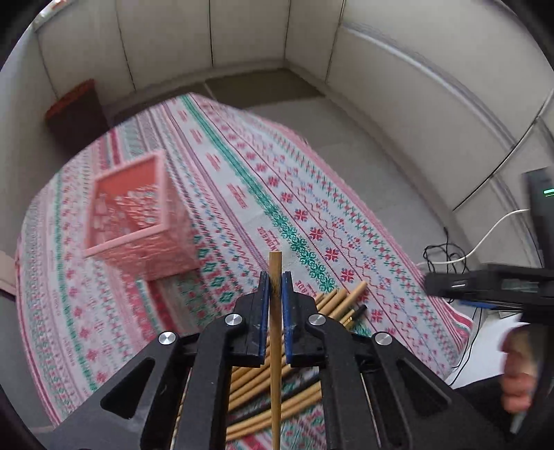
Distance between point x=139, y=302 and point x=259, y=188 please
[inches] 7.8
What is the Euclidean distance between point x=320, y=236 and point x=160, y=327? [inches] 7.9
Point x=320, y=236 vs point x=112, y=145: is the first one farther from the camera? no
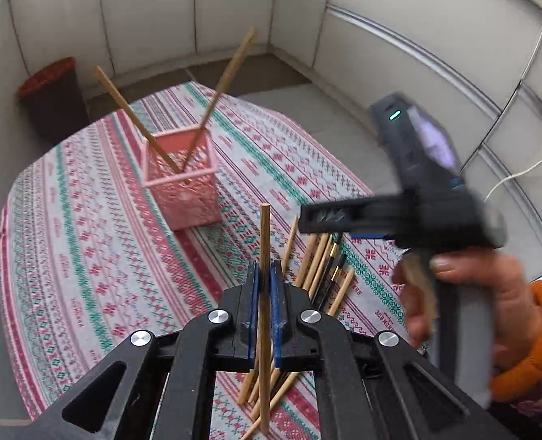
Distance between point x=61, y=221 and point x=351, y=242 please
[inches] 16.9
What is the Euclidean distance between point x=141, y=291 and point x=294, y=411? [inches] 8.5
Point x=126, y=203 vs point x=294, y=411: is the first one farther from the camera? yes
